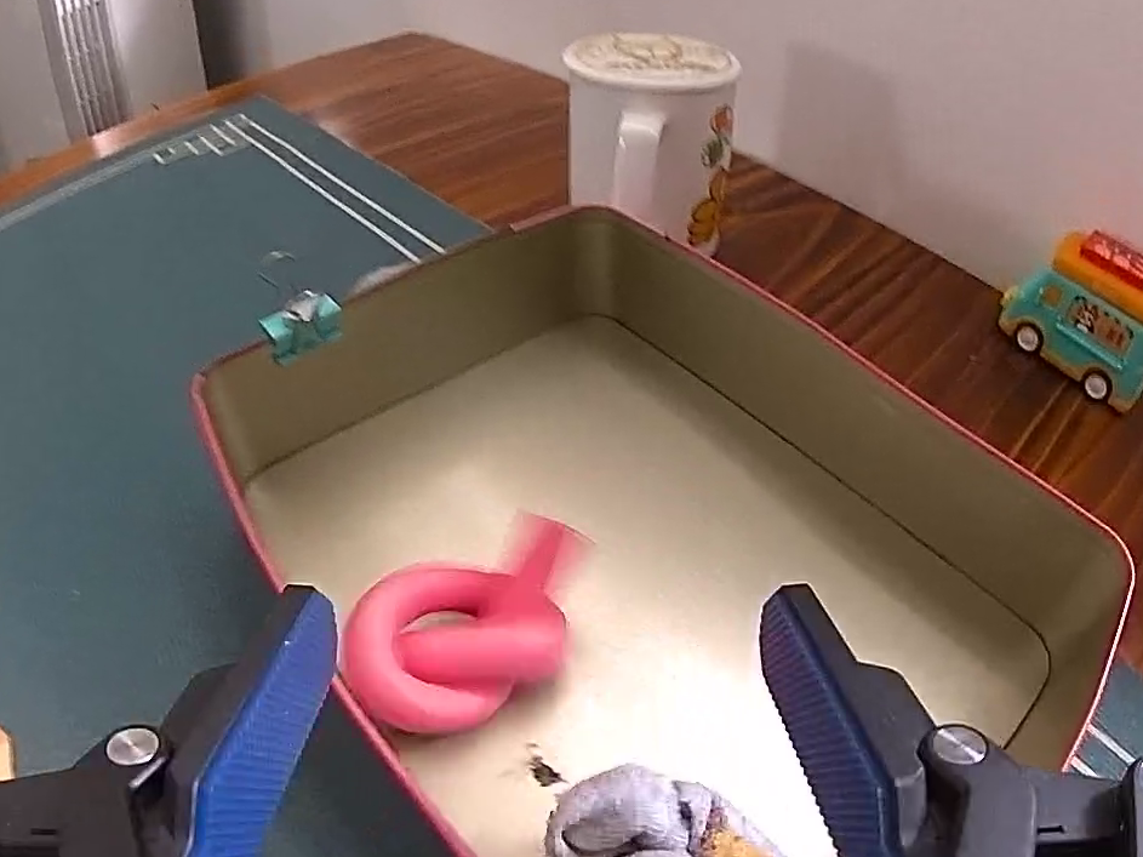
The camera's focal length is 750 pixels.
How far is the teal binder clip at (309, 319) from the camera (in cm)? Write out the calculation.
Actual size ≈ 2.6 cm
Edge pixels: (268, 341), (339, 304)
Size in the image = sqrt((339 - 268)^2 + (341 - 304)^2) = 80 px
Depth = focal length * actual size / size in the image = 750 * 2.6 / 80 = 24.4 cm
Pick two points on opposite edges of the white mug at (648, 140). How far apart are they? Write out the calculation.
Actual size ≈ 7.6 cm
Edge pixels: (568, 131), (731, 150)
Size in the image = sqrt((731 - 568)^2 + (150 - 131)^2) = 164 px
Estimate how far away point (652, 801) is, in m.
0.14
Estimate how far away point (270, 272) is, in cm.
37.2
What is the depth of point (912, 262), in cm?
37.5
